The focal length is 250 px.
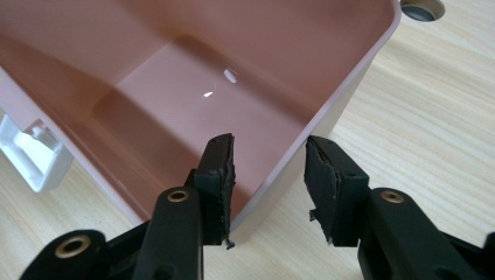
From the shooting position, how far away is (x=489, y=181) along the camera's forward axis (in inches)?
8.19

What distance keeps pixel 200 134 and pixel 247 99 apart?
57mm

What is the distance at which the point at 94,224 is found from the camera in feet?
0.694

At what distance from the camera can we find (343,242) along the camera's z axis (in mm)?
78

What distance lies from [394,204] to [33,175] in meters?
0.278

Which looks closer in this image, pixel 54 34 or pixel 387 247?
pixel 387 247

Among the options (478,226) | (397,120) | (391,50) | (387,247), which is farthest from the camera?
(391,50)

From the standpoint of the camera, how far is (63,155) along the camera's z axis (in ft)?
0.728

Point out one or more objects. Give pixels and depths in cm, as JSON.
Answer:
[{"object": "worktop", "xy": [432, 128], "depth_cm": 23.1}, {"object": "pink box", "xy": [175, 75], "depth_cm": 26.6}, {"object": "white latch", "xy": [33, 151], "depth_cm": 23.4}]

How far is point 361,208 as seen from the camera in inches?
2.91

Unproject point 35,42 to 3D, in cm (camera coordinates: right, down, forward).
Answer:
(-16.3, -7.5, 19.5)

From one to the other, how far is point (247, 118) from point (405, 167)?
0.473 feet

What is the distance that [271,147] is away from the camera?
225 millimetres

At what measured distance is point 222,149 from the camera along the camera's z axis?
89 millimetres

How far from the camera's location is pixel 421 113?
23.8 cm

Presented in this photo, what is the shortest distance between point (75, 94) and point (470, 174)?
359 mm

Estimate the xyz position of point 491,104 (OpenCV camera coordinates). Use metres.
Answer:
(0.230, -0.033, 0.238)

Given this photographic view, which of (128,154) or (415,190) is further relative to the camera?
(128,154)
